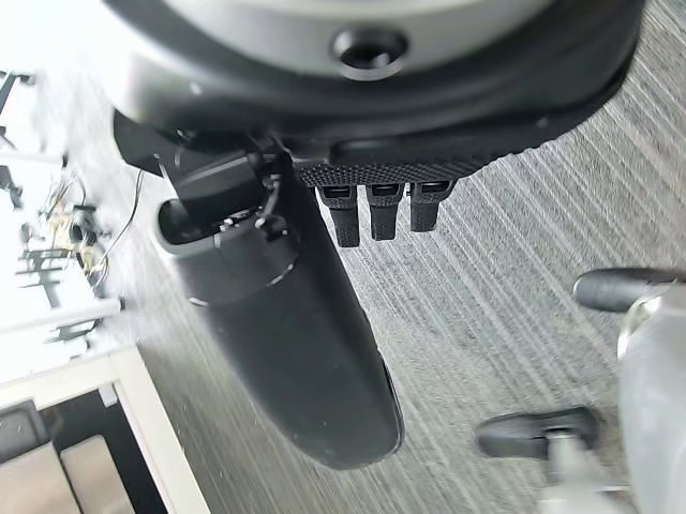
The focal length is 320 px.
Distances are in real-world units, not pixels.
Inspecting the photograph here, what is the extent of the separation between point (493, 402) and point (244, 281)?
64.4 centimetres

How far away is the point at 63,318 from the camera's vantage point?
102.8 centimetres

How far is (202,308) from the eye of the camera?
0.067 m

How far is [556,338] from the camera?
0.525 meters

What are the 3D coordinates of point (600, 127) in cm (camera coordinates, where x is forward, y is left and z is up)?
(47.1, -37.9, 20.6)

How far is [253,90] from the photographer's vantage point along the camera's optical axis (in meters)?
0.044

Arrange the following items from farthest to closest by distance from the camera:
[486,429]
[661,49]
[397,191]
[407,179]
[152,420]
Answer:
[152,420], [486,429], [661,49], [397,191], [407,179]

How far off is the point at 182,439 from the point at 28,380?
0.495 meters

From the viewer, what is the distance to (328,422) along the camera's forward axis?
8.9cm

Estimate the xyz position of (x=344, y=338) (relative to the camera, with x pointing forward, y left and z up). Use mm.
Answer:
(81, -1, -18)

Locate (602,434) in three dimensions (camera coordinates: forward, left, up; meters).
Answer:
(0.504, -0.409, -0.261)

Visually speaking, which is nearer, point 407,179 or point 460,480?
point 407,179

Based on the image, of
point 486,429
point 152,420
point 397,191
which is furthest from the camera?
point 152,420

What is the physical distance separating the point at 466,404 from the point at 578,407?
0.174m

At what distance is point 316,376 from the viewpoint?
8.1 centimetres

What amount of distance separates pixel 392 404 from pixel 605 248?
542 mm

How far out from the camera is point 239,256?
61mm

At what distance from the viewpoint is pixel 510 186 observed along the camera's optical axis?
535mm

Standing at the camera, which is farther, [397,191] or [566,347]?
[566,347]

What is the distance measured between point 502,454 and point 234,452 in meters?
0.787

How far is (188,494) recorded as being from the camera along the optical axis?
1.033m

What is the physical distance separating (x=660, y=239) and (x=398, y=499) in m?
0.690
